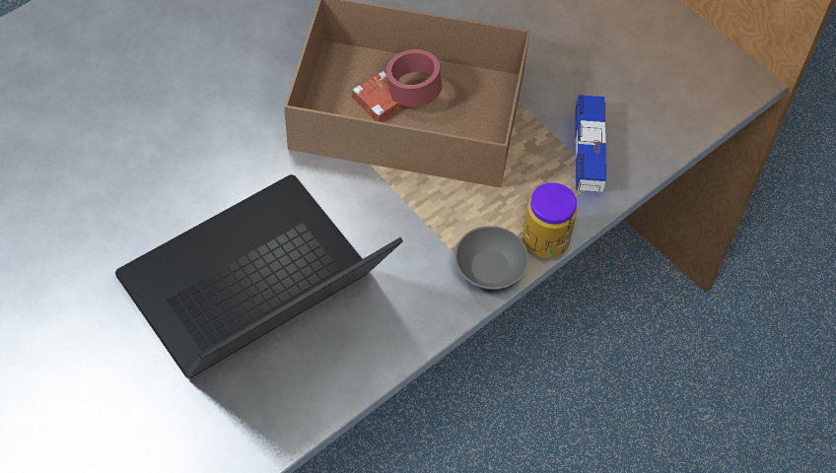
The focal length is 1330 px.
- Looking from the camera, how much further away is pixel <496, 333> than the box @ <377, 98>? No need to be exact.
- 0.6 m.
- Looking from the camera, how much further away is pixel <711, 154> than pixel <347, 104>? No need to be exact.
- 0.4 m.
- Find the distance between the jar @ <549, 221> and the camera. No need to be exact.
- 2.1 m.
- Please estimate how far the jar @ <549, 221> lies from the box @ <377, 98>. No need to be exact.
- 0.4 m.
